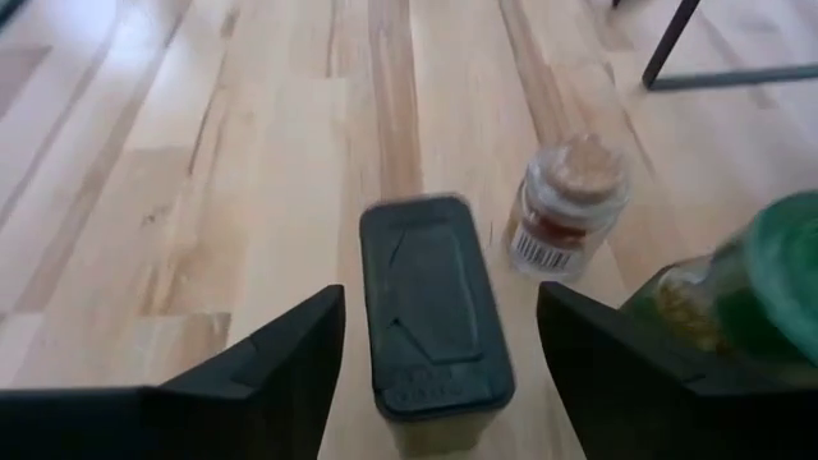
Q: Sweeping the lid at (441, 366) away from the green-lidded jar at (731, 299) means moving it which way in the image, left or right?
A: Left.
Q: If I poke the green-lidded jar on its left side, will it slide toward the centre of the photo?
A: No.
